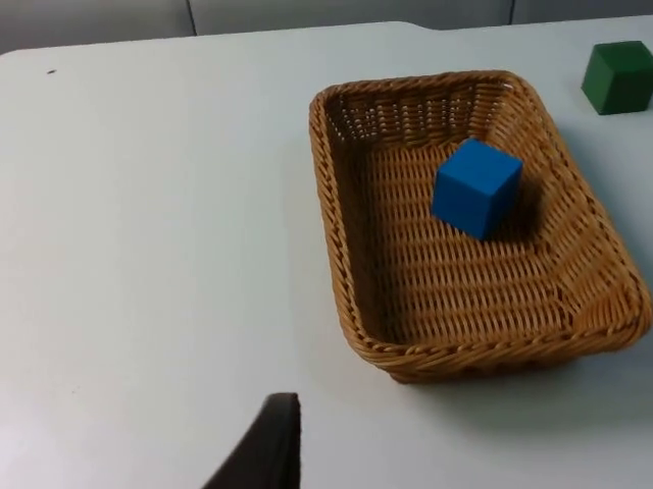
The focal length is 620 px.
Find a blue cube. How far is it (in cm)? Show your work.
Location: (476, 182)
Edge pixels: (457, 227), (493, 148)
Apparent size = √((493 - 457)² + (227 - 148)²) = 87 px
Real size ≈ 7.0 cm
Distance from the camera = focal length · real size / apparent size = 620 · 7.0 / 87 = 49.9 cm
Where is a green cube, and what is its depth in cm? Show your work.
Location: (617, 84)
Edge pixels: (617, 43), (617, 112)
Apparent size = 112 - 43 = 69 px
Real size ≈ 6.8 cm
Distance from the camera = focal length · real size / apparent size = 620 · 6.8 / 69 = 61.1 cm
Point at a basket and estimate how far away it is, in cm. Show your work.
Location: (439, 305)
Edge pixels: (327, 241), (598, 202)
Apparent size = √((598 - 327)² + (241 - 202)²) = 274 px
Real size ≈ 20.0 cm
Distance from the camera = focal length · real size / apparent size = 620 · 20.0 / 274 = 45.3 cm
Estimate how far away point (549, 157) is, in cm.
50.7
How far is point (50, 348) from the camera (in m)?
0.474
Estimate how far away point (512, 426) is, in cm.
42.2
